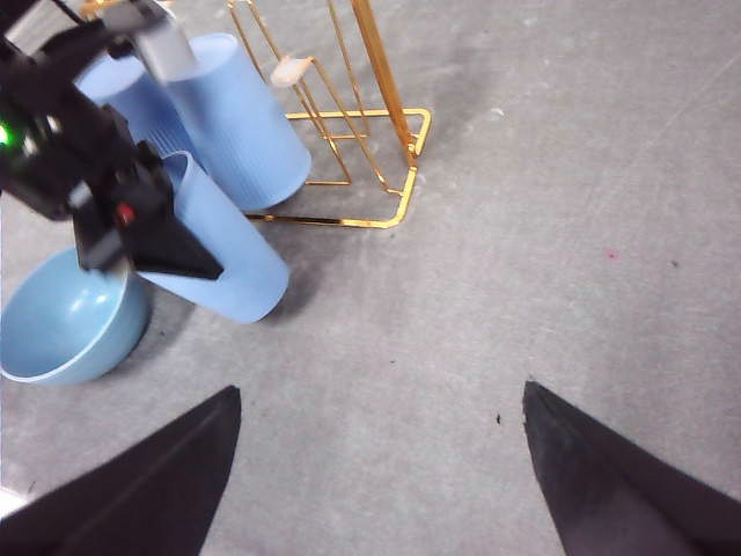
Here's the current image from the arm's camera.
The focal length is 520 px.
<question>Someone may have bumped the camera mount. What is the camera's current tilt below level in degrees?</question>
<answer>54</answer>
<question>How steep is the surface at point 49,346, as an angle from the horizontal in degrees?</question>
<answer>49</answer>
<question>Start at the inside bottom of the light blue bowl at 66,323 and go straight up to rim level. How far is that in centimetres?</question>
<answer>4.9</answer>
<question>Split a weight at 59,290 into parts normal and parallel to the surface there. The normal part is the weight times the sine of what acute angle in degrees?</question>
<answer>29</answer>
